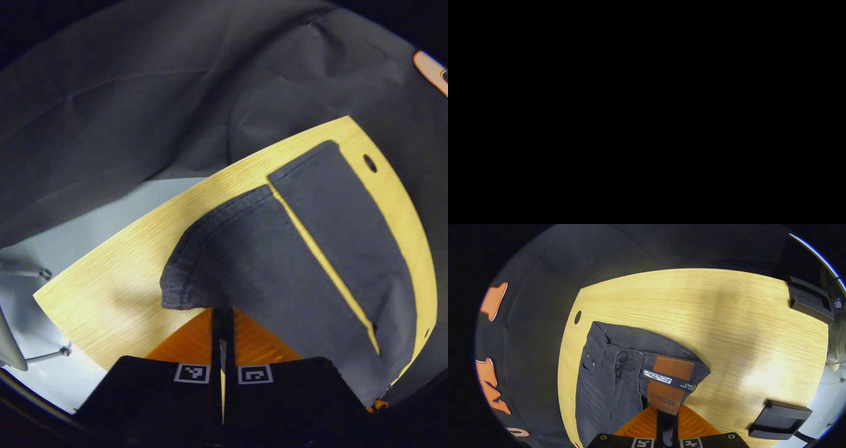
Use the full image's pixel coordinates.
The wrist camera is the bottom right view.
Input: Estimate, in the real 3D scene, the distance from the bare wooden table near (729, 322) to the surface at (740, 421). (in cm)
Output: ~15.2 cm
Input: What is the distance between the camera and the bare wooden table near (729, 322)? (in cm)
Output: ~14.6 cm
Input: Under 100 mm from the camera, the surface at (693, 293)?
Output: nope
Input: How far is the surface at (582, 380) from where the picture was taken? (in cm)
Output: ~31.4 cm
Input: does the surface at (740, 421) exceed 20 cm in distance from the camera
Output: nope
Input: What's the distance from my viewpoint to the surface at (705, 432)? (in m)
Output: ~0.062 m
